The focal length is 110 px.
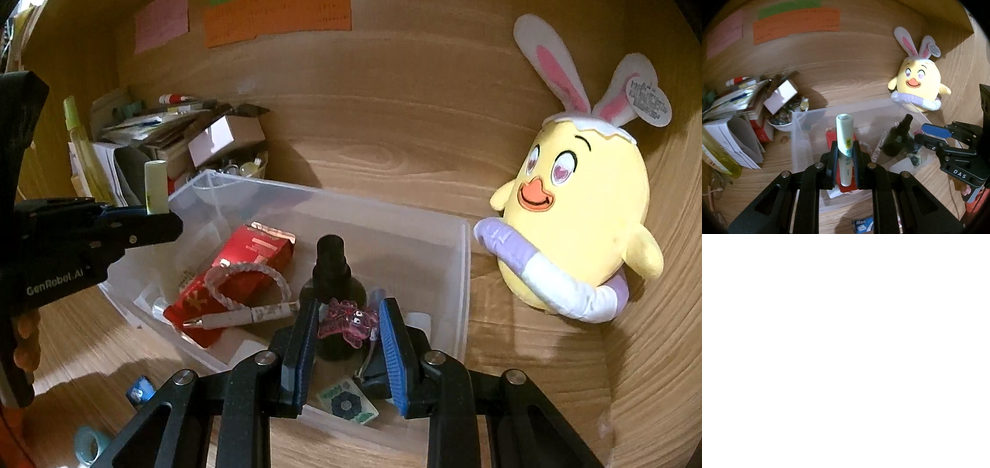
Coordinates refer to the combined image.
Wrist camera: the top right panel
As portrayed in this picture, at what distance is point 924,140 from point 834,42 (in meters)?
0.276

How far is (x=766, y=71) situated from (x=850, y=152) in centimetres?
26.1

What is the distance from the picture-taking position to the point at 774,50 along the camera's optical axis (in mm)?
180

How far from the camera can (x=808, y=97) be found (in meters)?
0.294

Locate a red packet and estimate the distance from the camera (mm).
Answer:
(830, 133), 211 mm

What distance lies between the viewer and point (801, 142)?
0.570 ft

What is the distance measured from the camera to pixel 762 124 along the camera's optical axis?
0.605 ft

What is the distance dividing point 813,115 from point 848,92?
17.1 centimetres

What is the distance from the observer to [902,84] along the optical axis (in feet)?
0.985

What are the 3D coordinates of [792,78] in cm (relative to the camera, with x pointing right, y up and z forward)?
(-13.3, 9.6, 24.3)

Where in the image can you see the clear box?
[802, 140]

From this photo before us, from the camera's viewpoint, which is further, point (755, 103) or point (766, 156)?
point (766, 156)

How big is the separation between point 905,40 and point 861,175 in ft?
1.202

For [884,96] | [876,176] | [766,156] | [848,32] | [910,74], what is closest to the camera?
[876,176]

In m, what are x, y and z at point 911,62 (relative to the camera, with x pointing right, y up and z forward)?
(0.194, 0.159, 0.254)

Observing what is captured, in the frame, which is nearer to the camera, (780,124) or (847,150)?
(847,150)

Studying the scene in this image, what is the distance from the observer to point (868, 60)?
0.290 meters

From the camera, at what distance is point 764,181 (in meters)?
0.147

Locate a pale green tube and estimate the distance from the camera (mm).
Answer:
(845, 144), 98 mm

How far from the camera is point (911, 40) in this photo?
0.776ft
